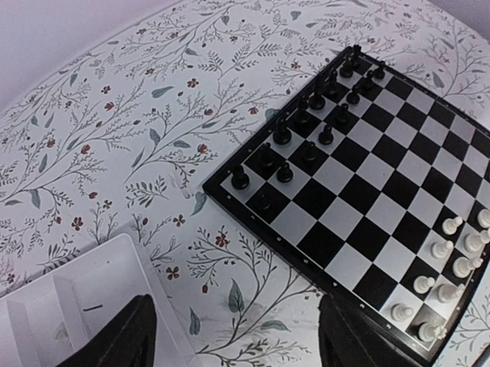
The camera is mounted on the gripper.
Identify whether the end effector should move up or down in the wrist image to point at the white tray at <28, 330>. down
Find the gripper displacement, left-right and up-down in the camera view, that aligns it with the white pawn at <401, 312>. right: 13.6 centimetres, down: 11.1 centimetres
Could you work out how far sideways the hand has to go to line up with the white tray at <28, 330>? left: 23.6 centimetres
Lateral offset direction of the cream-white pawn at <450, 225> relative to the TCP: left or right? right
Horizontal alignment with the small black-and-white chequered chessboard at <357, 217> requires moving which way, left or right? right
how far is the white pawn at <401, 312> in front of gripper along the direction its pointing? 6.3 centimetres
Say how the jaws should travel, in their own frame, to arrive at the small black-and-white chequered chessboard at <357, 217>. right: 11.1 centimetres, down: 7.0 centimetres, forward: 14.7 centimetres
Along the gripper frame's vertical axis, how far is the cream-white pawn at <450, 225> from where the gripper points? down: 6.7 centimetres
